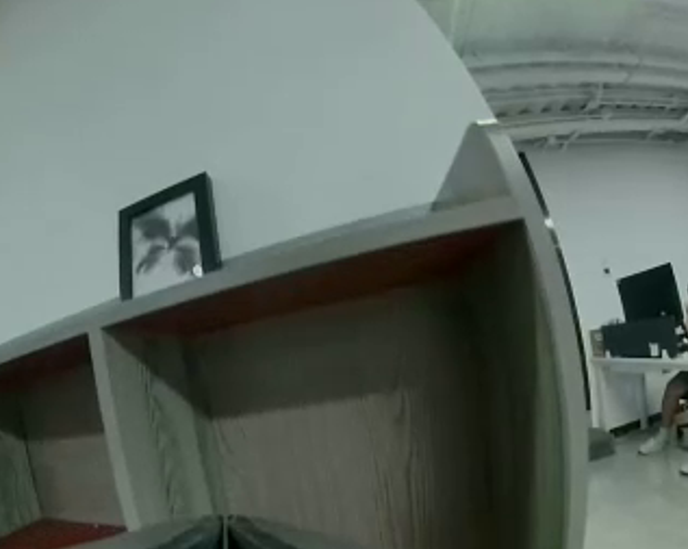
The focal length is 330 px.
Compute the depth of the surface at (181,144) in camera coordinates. About 34.2 centimeters
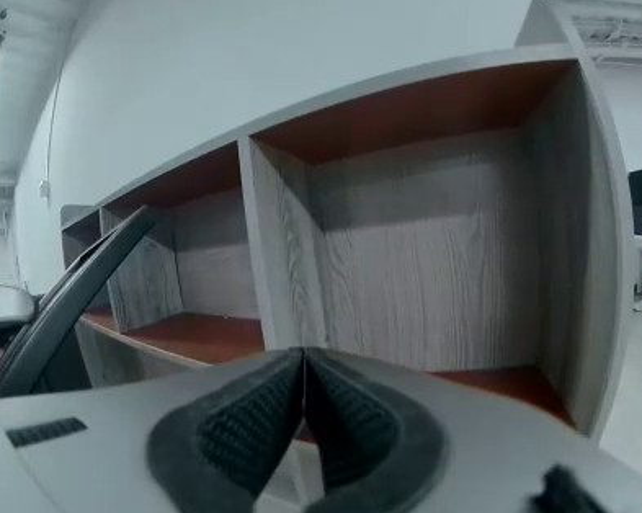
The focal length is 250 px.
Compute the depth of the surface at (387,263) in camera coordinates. About 27.9 centimeters
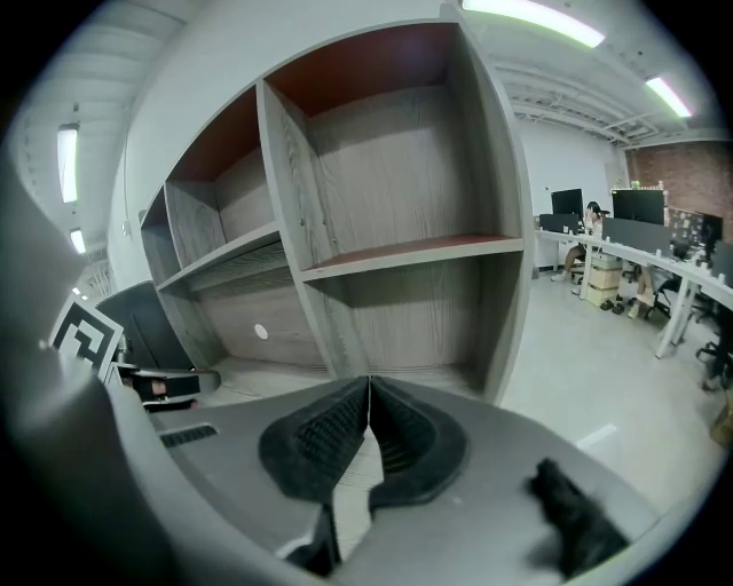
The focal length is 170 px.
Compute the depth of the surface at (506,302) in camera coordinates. About 18.4 centimeters
